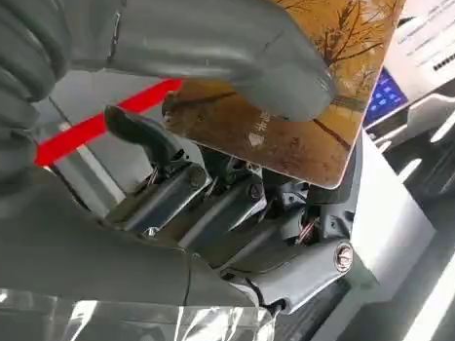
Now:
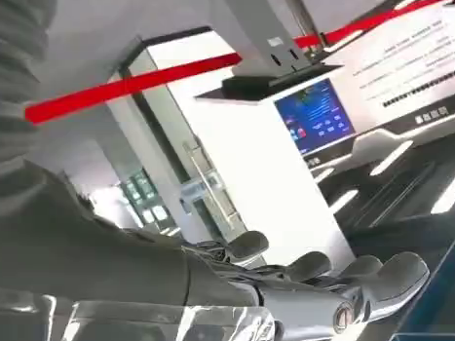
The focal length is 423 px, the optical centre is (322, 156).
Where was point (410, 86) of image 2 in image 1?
out of view
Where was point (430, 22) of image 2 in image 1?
out of view
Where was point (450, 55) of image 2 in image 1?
out of view
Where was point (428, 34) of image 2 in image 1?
out of view
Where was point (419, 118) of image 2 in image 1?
out of view
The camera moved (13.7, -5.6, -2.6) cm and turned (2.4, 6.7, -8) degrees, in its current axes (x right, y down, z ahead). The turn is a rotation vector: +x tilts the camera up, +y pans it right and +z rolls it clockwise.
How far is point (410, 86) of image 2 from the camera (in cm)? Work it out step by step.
Same point in image 1: out of view, so can't triangulate
Estimated depth ~ 678.6 cm
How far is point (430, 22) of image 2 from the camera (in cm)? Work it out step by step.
Same point in image 1: out of view, so can't triangulate
Estimated depth ~ 631.1 cm
